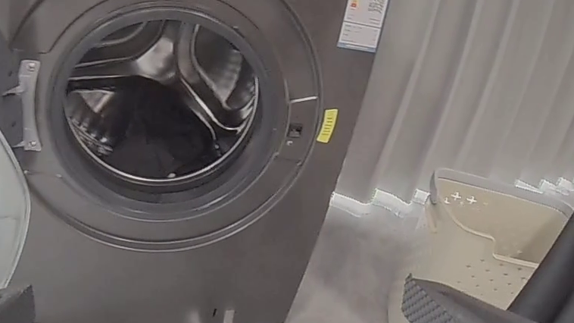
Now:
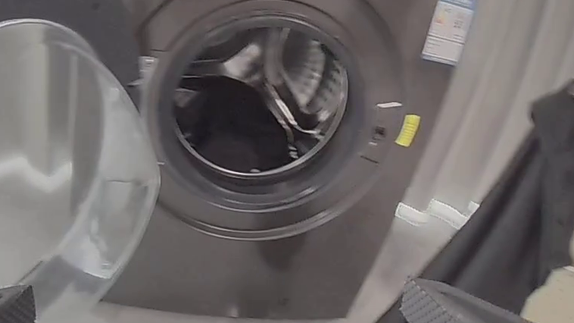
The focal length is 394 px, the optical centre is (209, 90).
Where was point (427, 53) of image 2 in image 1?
[343, 40]
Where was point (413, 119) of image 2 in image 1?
[332, 113]
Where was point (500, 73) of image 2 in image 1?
[434, 56]
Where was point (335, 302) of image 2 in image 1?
[273, 307]
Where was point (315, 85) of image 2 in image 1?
[236, 79]
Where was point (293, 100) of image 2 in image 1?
[213, 96]
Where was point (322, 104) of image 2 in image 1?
[246, 98]
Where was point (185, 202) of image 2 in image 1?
[90, 215]
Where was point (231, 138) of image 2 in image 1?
[145, 141]
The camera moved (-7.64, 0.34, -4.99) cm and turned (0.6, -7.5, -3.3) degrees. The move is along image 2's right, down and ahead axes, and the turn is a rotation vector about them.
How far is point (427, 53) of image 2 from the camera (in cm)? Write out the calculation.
Same point in image 1: (343, 40)
Lens distortion: too large to triangulate
Estimated depth: about 55.4 cm
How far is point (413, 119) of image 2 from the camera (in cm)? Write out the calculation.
Same point in image 1: (332, 113)
Lens distortion: too large to triangulate
Estimated depth: about 59.2 cm
